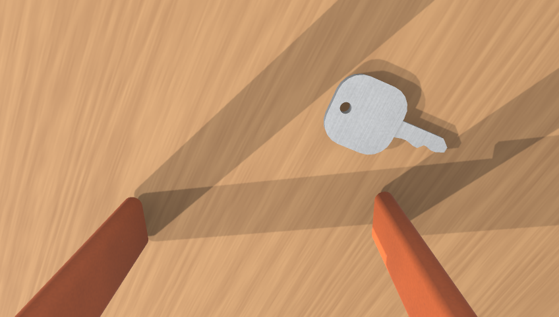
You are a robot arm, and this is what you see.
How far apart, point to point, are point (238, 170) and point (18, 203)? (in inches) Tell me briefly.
Point (18, 203) lies at a distance from point (238, 170) of about 3.5 inches.

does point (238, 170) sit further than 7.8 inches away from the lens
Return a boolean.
false

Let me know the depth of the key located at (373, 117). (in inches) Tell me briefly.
The estimated depth of the key located at (373, 117) from the camera is 4.6 inches.

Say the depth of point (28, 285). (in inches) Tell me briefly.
From the lens, point (28, 285) is about 5.8 inches away.

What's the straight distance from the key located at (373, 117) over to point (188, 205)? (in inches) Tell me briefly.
The actual distance between the key located at (373, 117) and point (188, 205) is close to 3.0 inches.

